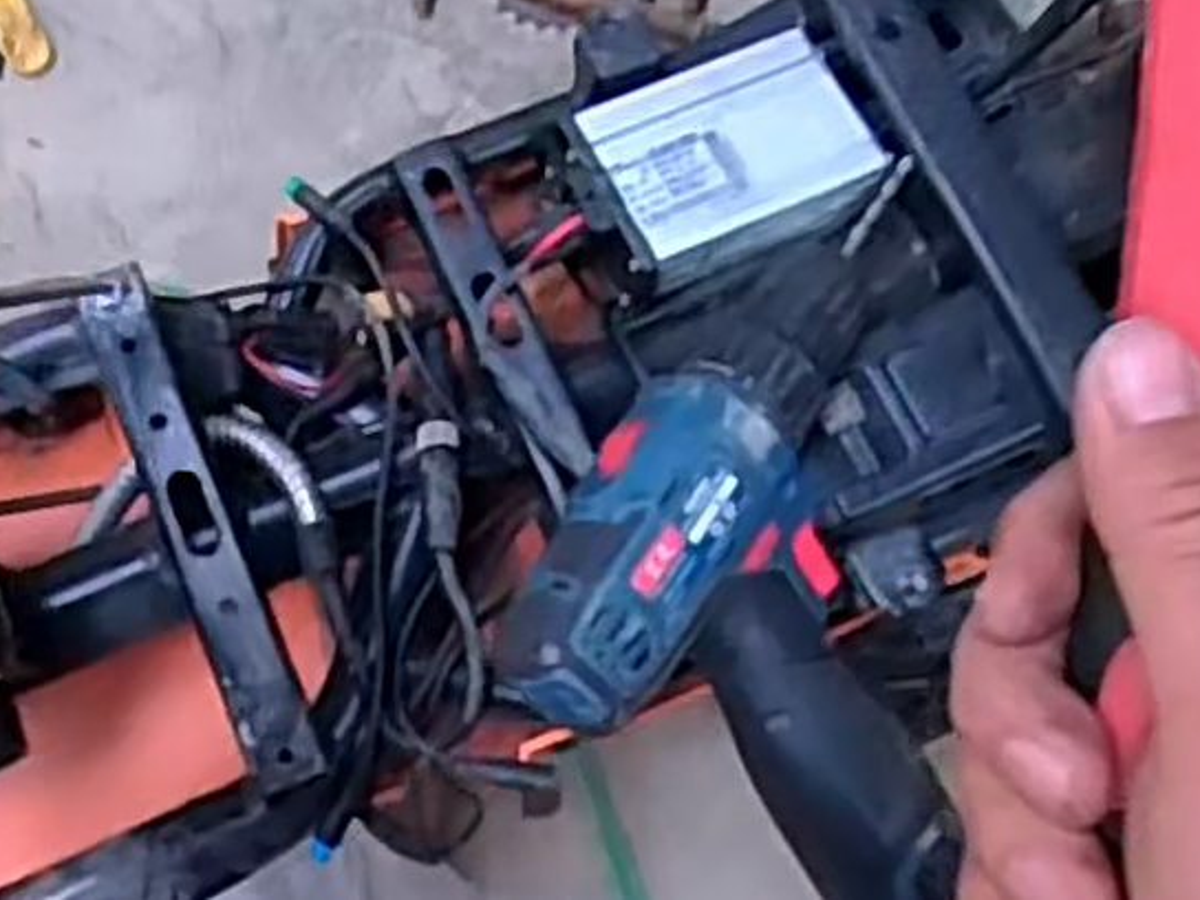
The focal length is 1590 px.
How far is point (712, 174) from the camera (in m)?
0.57
